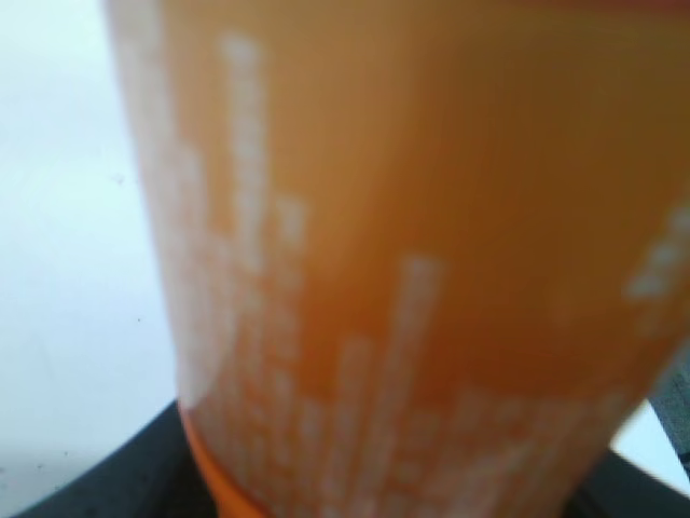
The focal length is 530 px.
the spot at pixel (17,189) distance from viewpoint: 0.214 metres
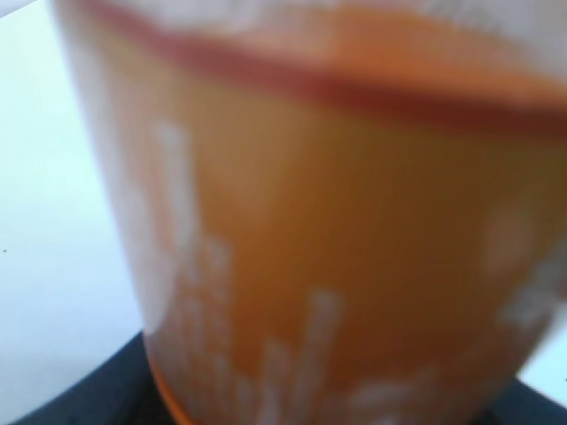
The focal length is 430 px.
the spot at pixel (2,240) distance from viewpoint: 0.197 metres
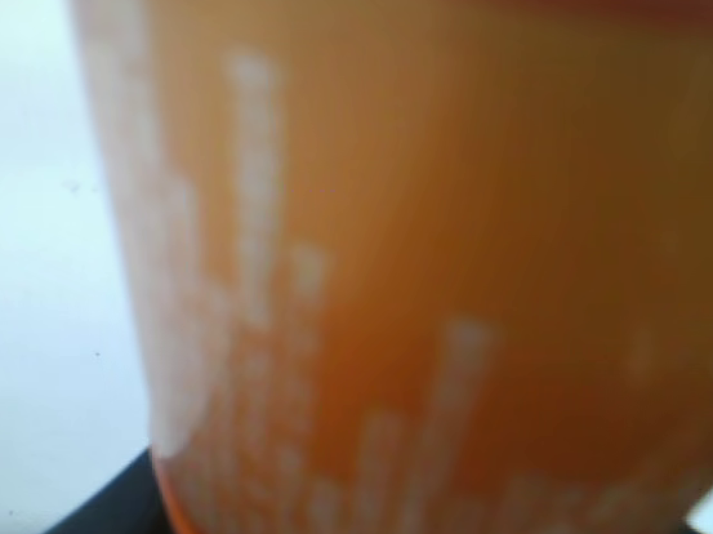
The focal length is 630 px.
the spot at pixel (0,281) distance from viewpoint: 0.197 metres
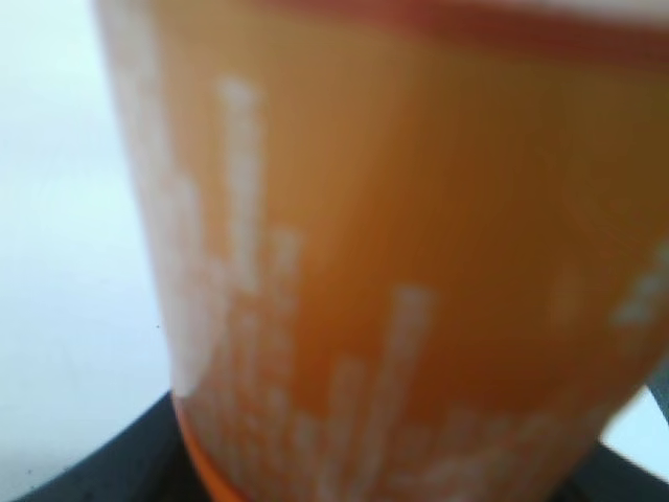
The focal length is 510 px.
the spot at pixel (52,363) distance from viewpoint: 0.179 metres
